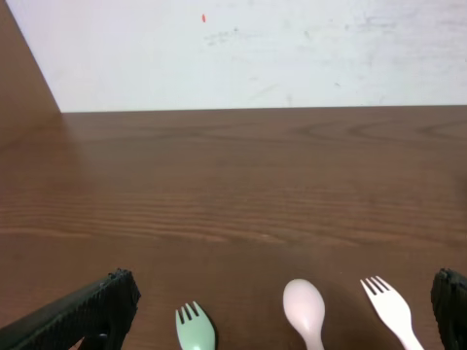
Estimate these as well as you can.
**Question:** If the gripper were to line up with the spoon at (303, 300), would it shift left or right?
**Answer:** Right

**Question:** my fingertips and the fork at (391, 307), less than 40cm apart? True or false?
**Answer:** True

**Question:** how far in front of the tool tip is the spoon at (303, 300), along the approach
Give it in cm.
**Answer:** 11.8cm

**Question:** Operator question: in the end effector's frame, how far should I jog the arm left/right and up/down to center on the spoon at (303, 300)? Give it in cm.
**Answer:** Right 1.9cm and down 13.6cm

